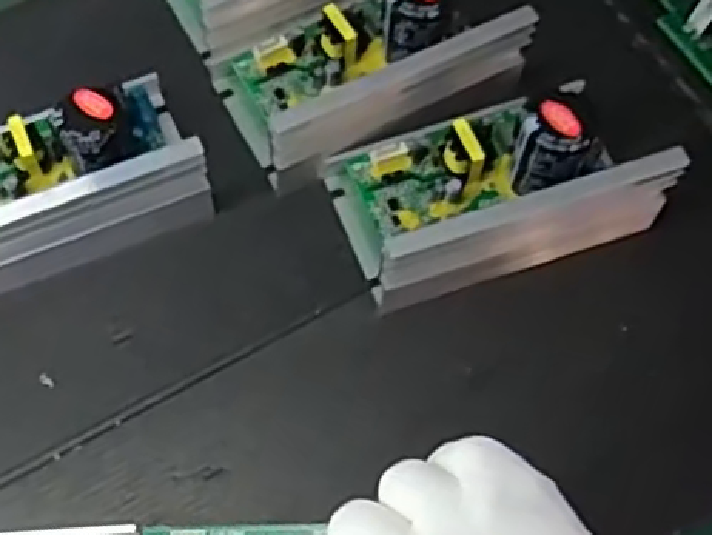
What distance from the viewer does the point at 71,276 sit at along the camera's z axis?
405 mm

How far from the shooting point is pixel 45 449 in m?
0.364

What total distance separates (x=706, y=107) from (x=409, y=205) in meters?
0.157

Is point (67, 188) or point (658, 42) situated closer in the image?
point (67, 188)

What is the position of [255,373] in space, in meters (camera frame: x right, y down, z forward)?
(-0.044, 0.046, 0.387)

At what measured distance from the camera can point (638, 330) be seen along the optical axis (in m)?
0.407

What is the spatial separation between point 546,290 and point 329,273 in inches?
3.79

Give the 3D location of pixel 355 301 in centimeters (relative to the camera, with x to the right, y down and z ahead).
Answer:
(-0.1, 1.6, 40.6)

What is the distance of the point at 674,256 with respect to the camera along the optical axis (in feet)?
1.394

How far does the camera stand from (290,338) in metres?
0.396

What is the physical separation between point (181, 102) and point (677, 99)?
240 millimetres

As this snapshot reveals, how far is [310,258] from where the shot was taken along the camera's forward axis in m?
0.416

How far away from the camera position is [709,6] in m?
0.465

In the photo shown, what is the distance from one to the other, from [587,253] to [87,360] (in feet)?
0.747

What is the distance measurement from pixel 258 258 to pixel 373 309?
2.28 inches

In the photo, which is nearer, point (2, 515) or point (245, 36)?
point (2, 515)

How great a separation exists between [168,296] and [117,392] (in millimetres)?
50

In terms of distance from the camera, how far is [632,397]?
0.397 m

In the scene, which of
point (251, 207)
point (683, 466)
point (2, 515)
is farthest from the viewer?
point (251, 207)

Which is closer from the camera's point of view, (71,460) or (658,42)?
(71,460)

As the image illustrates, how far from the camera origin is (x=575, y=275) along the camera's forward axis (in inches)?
16.39

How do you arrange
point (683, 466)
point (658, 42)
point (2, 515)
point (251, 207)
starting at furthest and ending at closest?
point (658, 42) → point (251, 207) → point (683, 466) → point (2, 515)

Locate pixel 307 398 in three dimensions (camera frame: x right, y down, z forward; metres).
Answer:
(-0.021, 0.056, 0.383)
